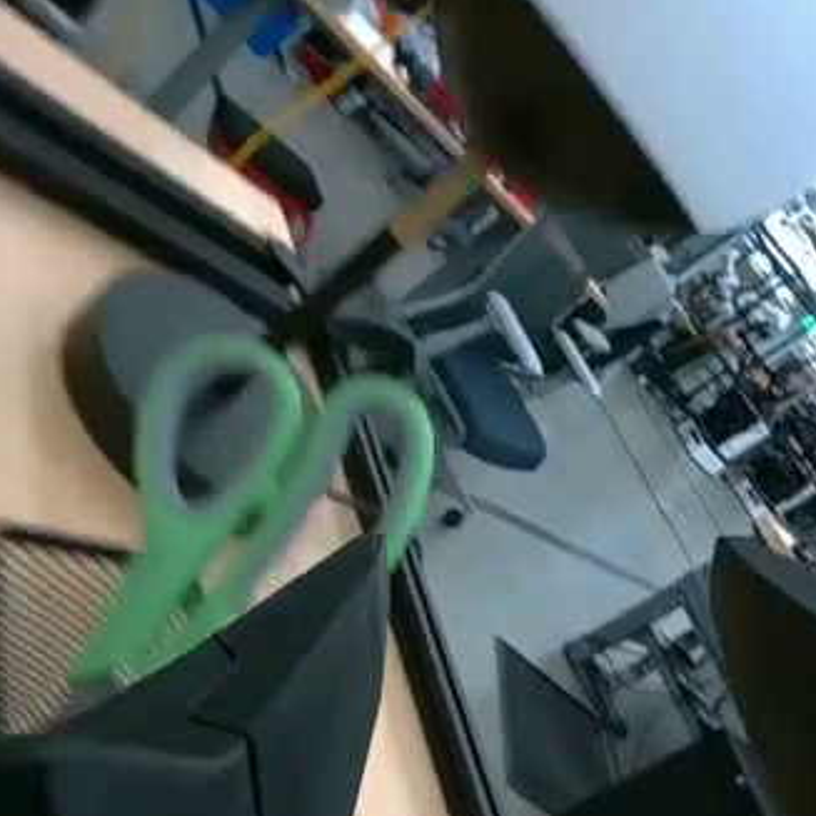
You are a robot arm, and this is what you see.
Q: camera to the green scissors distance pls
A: 19.4 cm.
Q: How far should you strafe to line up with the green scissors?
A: Left by 6.1 cm.
